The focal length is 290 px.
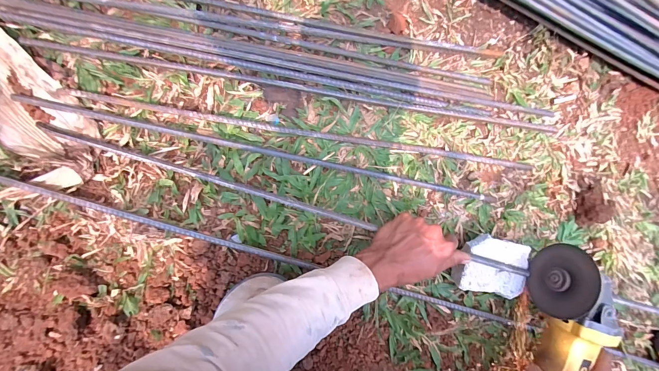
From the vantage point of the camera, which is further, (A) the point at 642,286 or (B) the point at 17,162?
(A) the point at 642,286

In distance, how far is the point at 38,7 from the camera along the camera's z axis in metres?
0.392

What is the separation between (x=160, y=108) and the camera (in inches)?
16.26

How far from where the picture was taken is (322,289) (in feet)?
1.037

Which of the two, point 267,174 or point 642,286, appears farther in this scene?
point 642,286

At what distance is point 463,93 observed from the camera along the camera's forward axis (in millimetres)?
460

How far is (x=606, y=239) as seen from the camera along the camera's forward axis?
1.590 ft

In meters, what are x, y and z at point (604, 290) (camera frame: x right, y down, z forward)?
(0.339, 0.129, 0.358)

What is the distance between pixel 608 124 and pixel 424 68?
1.081 feet

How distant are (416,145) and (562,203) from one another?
0.902ft

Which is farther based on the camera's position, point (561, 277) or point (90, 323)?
point (90, 323)

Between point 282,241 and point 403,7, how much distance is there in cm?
41.9

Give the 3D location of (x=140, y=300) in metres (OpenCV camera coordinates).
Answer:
(-0.270, 0.165, 0.417)

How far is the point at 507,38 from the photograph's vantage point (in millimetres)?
481

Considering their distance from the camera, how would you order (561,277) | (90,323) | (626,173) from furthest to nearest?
(626,173) → (90,323) → (561,277)

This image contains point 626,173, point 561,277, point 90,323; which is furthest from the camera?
point 626,173

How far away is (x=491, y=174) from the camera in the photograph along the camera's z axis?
0.476m

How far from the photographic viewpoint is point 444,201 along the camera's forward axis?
0.466 metres

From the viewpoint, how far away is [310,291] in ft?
1.031

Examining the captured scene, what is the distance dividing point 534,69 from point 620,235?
31.2cm

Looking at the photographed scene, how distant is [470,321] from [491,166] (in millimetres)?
253

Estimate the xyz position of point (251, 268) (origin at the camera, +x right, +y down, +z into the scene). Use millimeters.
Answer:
(-117, 124, 435)

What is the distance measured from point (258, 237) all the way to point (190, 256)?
0.102 metres
